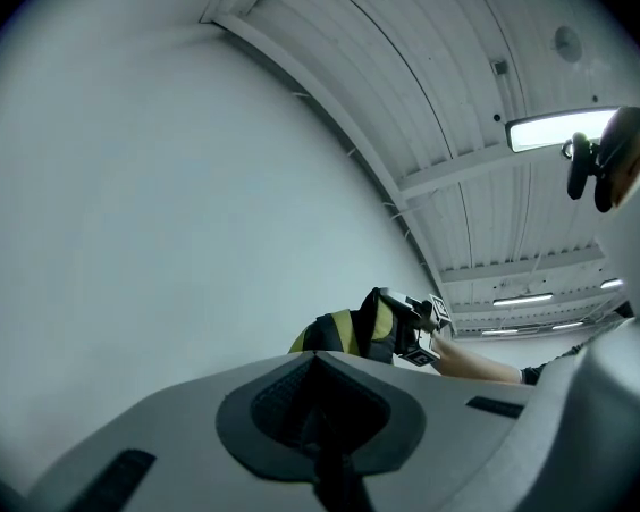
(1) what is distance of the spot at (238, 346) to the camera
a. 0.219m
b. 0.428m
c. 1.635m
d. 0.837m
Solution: b.
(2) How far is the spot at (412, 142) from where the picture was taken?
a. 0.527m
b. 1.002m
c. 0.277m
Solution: b.
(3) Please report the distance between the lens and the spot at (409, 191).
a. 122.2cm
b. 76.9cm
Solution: a.
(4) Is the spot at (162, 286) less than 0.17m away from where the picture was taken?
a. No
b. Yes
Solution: a.
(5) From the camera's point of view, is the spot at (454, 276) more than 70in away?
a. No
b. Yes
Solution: b.
